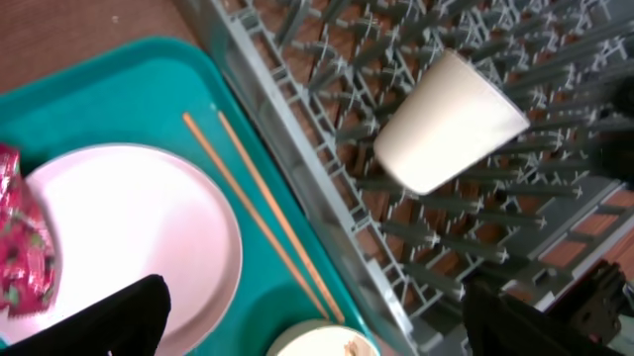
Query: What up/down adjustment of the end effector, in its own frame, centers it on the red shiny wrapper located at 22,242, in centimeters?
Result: down: 6.7 cm
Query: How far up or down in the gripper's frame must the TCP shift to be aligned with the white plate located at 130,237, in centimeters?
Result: down: 9.3 cm
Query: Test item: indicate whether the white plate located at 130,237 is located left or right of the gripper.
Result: left
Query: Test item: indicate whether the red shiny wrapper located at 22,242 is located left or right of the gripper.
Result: left
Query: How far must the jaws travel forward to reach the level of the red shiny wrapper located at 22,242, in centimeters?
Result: 11.1 cm
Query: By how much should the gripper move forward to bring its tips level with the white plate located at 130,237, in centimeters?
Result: 15.1 cm
